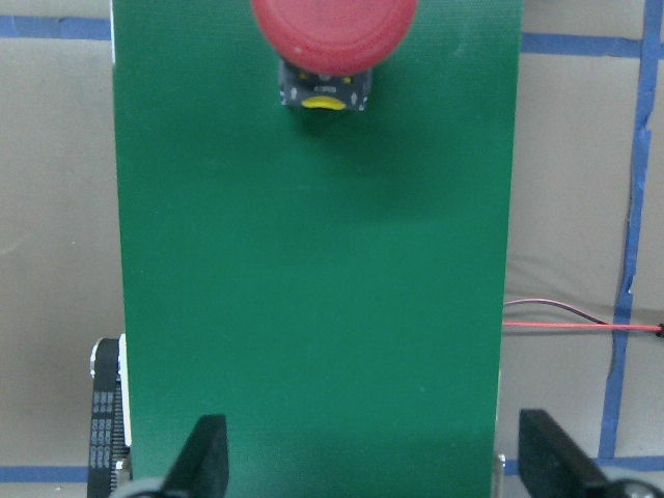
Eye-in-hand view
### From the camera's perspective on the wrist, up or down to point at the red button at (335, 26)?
up

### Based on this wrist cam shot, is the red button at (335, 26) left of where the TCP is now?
yes

